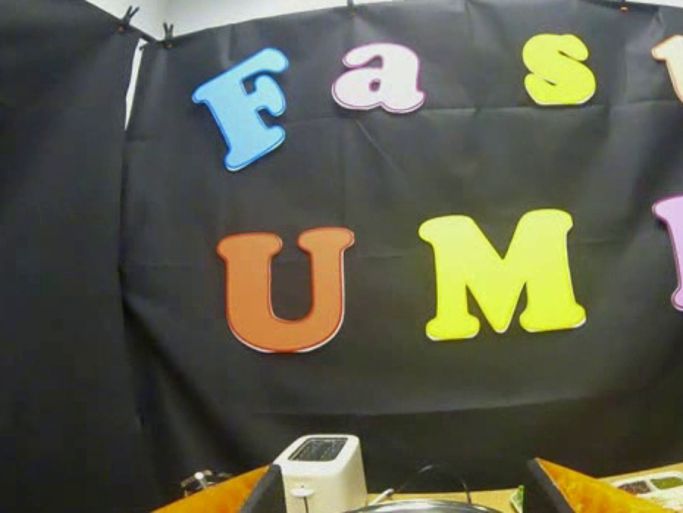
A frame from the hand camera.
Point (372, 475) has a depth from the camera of 88.7 centimeters.
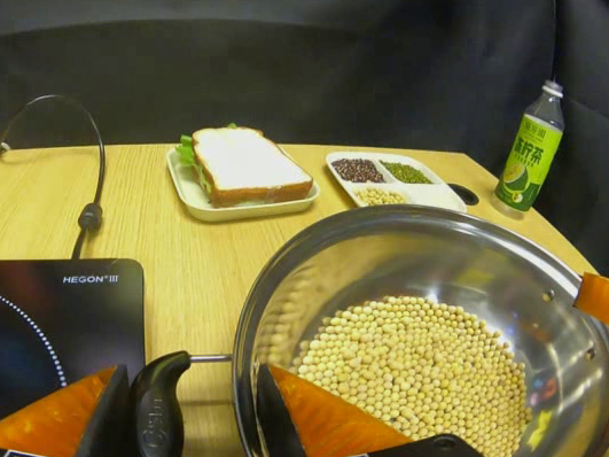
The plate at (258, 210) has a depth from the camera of 32.6 centimeters.
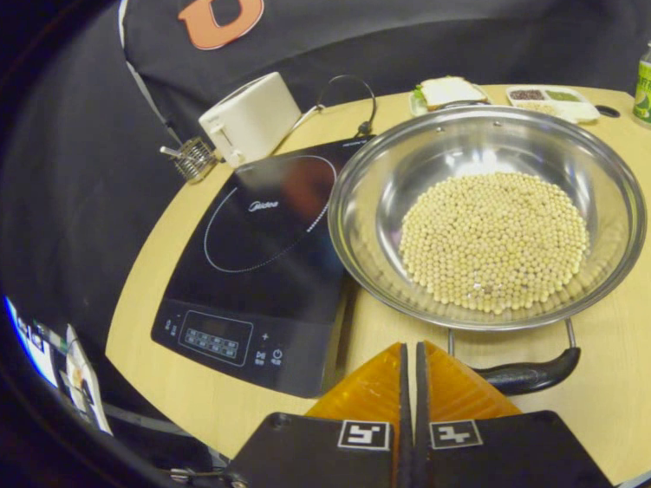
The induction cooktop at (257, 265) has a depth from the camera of 26.5 centimeters.
